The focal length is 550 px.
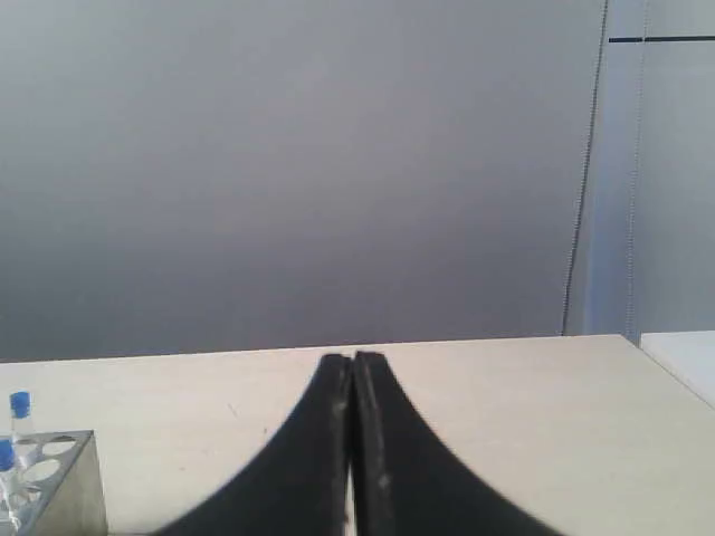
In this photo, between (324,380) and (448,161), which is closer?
(324,380)

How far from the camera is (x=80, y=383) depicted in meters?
0.63

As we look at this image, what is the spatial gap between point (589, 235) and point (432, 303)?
0.28 metres

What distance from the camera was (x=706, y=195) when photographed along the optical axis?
82.7cm

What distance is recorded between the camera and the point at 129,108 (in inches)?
32.99

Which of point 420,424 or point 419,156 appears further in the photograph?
point 419,156

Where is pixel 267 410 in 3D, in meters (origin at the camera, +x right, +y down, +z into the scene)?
(-0.089, 0.168, 0.557)

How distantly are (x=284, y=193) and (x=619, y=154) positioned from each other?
543mm

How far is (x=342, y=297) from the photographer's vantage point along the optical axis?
3.066 feet

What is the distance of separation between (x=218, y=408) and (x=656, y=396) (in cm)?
43.9

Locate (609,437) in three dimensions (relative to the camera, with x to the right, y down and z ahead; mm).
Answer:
(226, 172, 495)

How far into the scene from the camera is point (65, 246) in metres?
0.90

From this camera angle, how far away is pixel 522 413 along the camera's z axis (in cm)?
53.3

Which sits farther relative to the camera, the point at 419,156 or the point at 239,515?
the point at 419,156

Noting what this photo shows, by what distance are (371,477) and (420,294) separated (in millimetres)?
870

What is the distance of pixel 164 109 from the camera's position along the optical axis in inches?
33.07

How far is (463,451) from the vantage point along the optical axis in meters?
0.48
